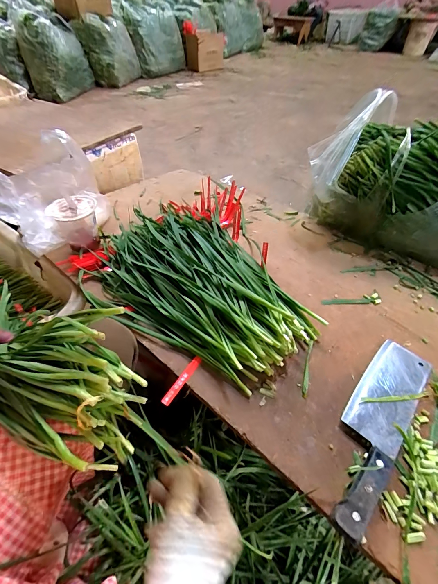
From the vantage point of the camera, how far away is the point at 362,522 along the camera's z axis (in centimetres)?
28.5

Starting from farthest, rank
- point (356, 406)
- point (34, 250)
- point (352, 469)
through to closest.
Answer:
1. point (34, 250)
2. point (356, 406)
3. point (352, 469)

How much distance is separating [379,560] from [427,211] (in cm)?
54.2

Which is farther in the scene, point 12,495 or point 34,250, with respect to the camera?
point 34,250

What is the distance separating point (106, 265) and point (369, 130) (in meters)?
0.622

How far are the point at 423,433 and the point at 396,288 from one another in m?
0.271

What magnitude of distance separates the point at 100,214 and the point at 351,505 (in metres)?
0.664

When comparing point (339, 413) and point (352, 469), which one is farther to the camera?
point (339, 413)

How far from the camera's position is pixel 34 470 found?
0.316 metres

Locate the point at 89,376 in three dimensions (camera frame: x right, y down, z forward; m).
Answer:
(-0.115, 0.075, 0.258)

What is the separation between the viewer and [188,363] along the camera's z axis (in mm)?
422

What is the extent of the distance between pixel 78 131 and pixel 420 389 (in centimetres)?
106.4

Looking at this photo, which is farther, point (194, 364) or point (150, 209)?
point (150, 209)

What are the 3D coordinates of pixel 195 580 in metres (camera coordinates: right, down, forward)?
(-0.018, 0.219, 0.221)

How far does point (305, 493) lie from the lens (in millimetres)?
320

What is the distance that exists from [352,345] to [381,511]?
209 millimetres

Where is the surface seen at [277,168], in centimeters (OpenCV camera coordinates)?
(34.9, -73.6, 174.1)

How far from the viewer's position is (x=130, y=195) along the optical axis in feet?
2.605

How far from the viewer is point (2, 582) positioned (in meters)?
0.270

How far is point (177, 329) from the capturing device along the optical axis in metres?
0.448

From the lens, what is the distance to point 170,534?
0.231 m

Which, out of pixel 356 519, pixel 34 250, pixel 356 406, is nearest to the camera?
pixel 356 519

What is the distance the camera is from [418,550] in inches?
11.40
